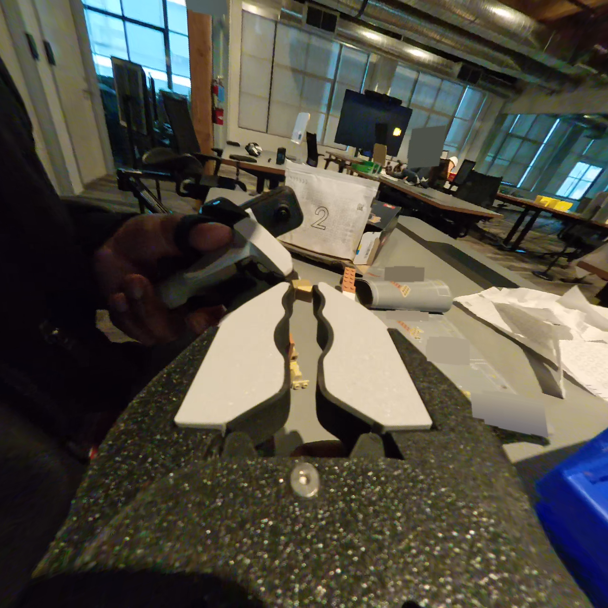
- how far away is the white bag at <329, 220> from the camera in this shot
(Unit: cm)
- 47.3 centimeters from the camera.
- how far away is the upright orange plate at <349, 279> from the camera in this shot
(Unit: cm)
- 36.8 centimeters from the camera.
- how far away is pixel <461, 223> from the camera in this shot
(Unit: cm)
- 263.5 centimeters from the camera.
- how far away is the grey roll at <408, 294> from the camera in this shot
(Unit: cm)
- 36.2 centimeters from the camera.
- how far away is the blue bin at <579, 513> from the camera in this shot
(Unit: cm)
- 14.9 centimeters from the camera.
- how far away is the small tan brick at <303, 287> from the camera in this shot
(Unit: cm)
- 14.2 centimeters from the camera.
